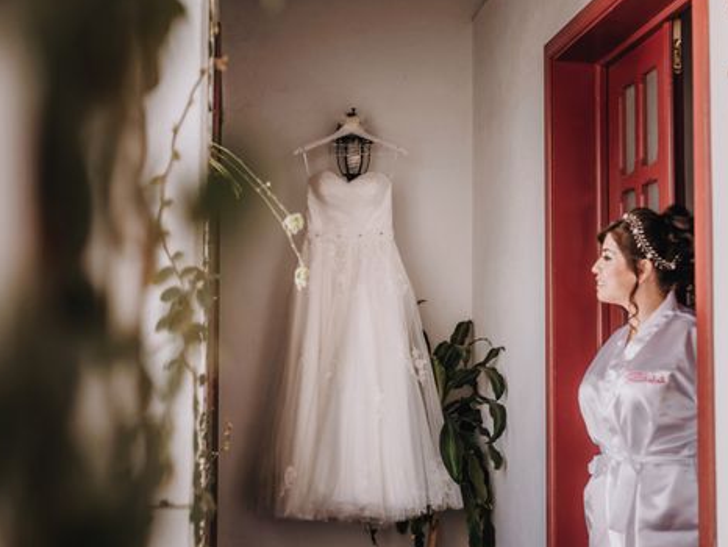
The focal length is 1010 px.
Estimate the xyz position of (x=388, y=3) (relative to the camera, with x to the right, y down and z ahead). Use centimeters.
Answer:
(11, -118, 442)

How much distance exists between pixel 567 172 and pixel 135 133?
3.17 metres

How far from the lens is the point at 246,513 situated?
4.20 m

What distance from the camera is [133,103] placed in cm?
21

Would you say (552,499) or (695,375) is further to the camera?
(552,499)

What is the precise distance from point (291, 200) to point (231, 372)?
2.52 ft

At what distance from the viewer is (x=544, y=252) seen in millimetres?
3346

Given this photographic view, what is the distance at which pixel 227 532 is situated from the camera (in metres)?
4.18

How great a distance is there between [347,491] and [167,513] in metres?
3.57

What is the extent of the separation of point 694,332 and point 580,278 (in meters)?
0.75

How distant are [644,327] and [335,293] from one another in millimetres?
1672

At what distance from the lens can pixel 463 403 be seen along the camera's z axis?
4039 millimetres

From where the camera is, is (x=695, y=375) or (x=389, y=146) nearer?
(x=695, y=375)

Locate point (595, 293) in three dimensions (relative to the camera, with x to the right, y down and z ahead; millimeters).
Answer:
(753, 63, 3267)

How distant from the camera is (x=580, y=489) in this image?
126 inches

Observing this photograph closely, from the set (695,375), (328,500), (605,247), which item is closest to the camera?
(695,375)

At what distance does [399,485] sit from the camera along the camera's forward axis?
3.76 m

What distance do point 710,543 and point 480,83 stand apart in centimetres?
262

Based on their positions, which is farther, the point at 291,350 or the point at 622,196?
the point at 291,350

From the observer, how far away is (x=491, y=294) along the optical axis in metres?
4.06

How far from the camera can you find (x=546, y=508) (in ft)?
10.8

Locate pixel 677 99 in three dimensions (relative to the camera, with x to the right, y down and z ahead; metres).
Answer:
(0.90, -0.50, 2.88)

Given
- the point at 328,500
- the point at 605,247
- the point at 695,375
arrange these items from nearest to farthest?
the point at 695,375 → the point at 605,247 → the point at 328,500
